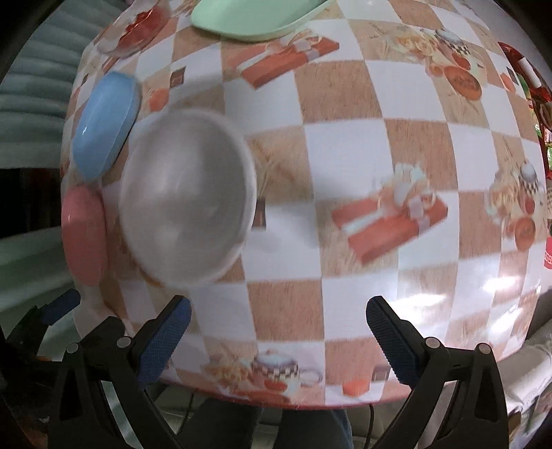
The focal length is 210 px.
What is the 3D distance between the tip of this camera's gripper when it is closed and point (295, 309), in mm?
84

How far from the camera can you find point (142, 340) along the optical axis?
0.063 meters

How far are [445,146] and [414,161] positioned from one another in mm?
44

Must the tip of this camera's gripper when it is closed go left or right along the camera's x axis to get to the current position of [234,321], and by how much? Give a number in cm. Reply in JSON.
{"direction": "left", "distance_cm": 4.9}

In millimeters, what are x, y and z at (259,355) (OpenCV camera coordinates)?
(-22, 138, 217)

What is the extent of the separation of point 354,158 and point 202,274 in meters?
0.172

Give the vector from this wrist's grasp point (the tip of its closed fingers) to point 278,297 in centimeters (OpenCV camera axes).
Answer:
(-0.1, 2.5, 7.5)

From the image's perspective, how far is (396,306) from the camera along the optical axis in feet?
0.589

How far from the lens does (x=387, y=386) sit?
191 mm

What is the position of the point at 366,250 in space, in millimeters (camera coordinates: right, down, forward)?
(80, 13, 182)

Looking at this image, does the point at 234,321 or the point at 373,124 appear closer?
the point at 373,124

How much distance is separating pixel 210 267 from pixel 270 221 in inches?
2.74

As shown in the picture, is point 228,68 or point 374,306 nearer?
point 374,306

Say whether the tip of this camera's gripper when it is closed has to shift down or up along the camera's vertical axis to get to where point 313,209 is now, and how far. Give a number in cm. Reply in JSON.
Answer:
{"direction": "up", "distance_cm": 5.9}

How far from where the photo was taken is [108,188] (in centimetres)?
22.5

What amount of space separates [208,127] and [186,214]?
0.302ft

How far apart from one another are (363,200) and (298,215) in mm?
60

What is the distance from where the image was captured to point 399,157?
16.3 cm

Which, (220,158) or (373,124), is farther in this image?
(220,158)

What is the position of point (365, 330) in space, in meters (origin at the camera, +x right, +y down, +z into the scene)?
(0.090, 0.098, 0.191)

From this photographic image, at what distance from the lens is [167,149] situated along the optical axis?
193 mm

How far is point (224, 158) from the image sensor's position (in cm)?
19.2

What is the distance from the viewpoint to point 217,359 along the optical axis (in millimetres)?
230

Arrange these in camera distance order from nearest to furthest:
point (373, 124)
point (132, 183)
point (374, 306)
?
point (374, 306) < point (373, 124) < point (132, 183)

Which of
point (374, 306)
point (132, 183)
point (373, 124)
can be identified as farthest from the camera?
point (132, 183)

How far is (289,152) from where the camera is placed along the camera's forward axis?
0.597 ft

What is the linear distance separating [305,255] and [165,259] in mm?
143
